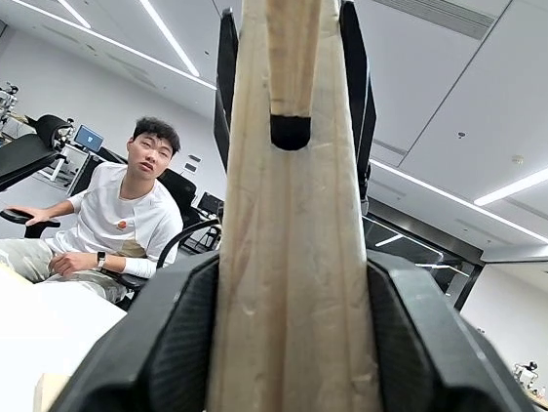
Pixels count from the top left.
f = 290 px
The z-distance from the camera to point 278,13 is 7.4 cm.
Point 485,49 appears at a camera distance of 188.1 cm.
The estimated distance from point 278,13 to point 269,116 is 3.1 cm.
